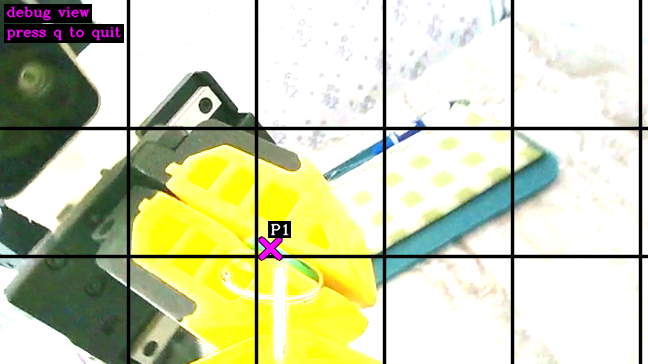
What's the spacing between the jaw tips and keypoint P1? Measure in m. 0.026
